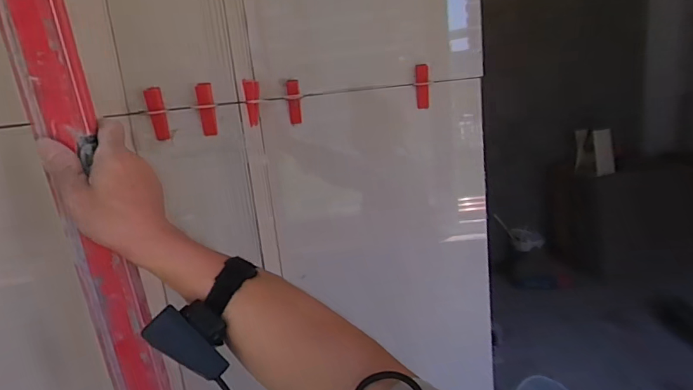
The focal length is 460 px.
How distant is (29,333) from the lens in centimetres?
45.5

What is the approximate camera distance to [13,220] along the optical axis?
0.44m

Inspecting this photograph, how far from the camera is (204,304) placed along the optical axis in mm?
380

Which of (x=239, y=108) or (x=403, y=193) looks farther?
(x=403, y=193)

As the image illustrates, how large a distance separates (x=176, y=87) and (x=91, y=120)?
276 mm

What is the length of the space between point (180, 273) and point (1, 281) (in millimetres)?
187

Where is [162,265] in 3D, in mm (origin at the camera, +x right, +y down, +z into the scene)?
(-157, 60, 390)

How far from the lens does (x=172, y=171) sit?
2.263ft

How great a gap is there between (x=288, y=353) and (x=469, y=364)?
674 millimetres

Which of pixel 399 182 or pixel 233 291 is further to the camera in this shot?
pixel 399 182

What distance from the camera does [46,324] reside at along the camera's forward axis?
0.47 meters

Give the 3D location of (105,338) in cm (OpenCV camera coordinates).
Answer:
(-24.1, 14.3, 45.6)

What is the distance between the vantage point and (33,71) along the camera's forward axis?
1.273ft

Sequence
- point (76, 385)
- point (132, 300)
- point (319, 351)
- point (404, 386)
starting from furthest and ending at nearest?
1. point (76, 385)
2. point (132, 300)
3. point (319, 351)
4. point (404, 386)

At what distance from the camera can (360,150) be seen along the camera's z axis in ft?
5.80

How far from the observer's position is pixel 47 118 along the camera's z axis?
1.310 ft

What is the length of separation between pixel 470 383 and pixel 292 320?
706mm

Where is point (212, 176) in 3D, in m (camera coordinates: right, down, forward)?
(-0.204, -0.027, 0.695)

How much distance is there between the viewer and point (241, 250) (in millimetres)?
714

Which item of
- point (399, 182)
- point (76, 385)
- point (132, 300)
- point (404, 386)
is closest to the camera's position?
point (404, 386)

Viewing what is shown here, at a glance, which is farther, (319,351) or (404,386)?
(319,351)

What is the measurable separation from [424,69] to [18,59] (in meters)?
0.58

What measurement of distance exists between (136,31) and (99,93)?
10.3cm
